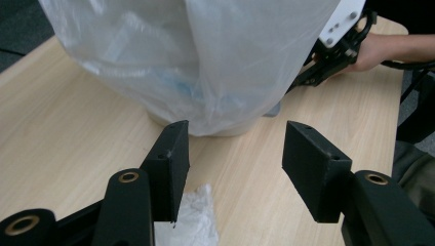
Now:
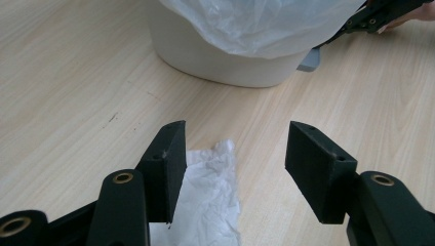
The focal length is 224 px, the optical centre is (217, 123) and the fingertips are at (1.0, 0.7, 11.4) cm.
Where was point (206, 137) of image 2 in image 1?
[191, 182]
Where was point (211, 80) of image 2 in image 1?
[193, 134]
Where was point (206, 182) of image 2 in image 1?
[191, 219]
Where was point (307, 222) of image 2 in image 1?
[271, 244]
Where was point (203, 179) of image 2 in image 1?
[189, 217]
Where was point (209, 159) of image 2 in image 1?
[193, 201]
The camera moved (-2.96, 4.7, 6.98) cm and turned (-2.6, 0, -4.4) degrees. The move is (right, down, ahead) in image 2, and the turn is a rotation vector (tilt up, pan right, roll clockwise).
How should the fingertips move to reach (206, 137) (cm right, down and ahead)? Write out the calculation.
Match in image 1: (191, 182)
Lens distortion: small
Corrected for the turn = (191, 182) rotated by (2.6, 0, 4.4) degrees = (187, 169)
Parallax in y = 169 - 137 = 32 px
Pixels from centre = 169 - 123 = 46 px
Depth = (focal length · move down - pixels from centre · move ahead) / parallax = (224 · 4.7 - 46 · 6.98) / 32 = (1052.8 - 321.08) / 32 = 731.72 / 32 = 22.9 cm
Right of the camera = (x - centre x) · depth / focal length = (206 - 217) · 22.9 / 224 = -1.1 cm
Down from the camera = (y - centre y) · depth / focal length = (137 - 123) · 22.9 / 224 = 1.4 cm
Offset = (right, down, depth) - fingertips = (-1.1, 1.4, 22.9) - (1.0, 0.7, 11.4) = (-2.1, 0.7, 11.5) cm
Between the fingers? no
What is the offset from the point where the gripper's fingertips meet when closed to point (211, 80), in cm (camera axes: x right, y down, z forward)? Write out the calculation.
Match in image 1: (193, 134)
Lens distortion: small
Corrected for the turn = (193, 134) rotated by (2.6, 0, 4.4) degrees = (193, 122)
Parallax in y = 122 - 80 = 42 px
Pixels from centre = 122 - 123 = -1 px
Depth = (focal length · move down - pixels from centre · move ahead) / parallax = (224 · 4.7 - (-1) · 6.98) / 42 = (1052.8 - (-6.98)) / 42 = 1059.78 / 42 = 25.2 cm
Right of the camera = (x - centre x) · depth / focal length = (211 - 217) · 25.2 / 224 = -0.7 cm
Down from the camera = (y - centre y) · depth / focal length = (80 - 123) · 25.2 / 224 = -4.8 cm
Offset = (right, down, depth) - fingertips = (-0.7, -4.8, 25.2) - (1.0, 0.7, 11.4) = (-1.7, -5.5, 13.8) cm
Between the fingers? no
